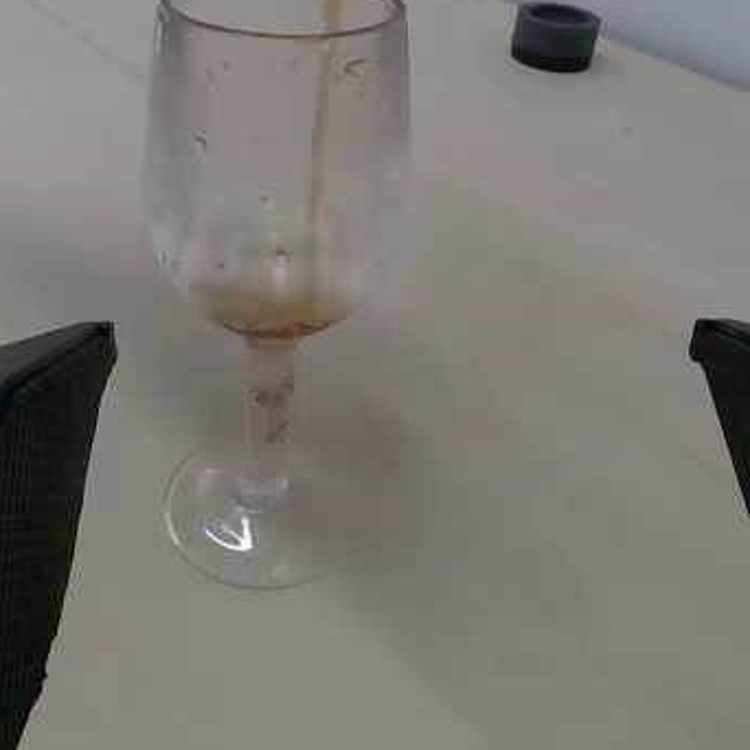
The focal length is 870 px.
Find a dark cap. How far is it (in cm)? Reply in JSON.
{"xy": [555, 33], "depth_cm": 66.8}
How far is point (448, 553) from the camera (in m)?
0.303
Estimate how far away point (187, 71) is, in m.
0.194
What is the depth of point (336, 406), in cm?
35.5
